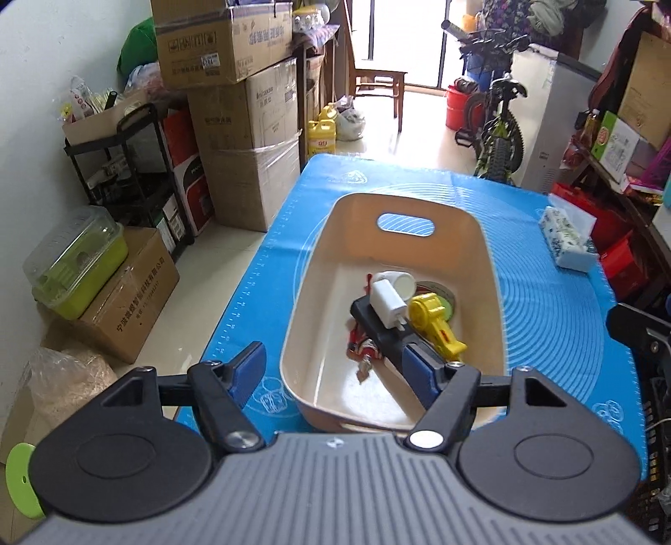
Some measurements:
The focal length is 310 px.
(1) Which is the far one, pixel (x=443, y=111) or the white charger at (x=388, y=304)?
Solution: I think pixel (x=443, y=111).
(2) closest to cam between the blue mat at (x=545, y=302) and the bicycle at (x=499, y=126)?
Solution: The blue mat is nearer the lens.
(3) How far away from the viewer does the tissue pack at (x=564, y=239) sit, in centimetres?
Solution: Looks like 47.6 centimetres.
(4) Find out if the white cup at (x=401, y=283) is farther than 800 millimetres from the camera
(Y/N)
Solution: N
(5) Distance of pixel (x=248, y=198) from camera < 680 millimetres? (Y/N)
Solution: N
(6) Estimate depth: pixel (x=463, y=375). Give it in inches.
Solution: About 3.5 inches from the camera.
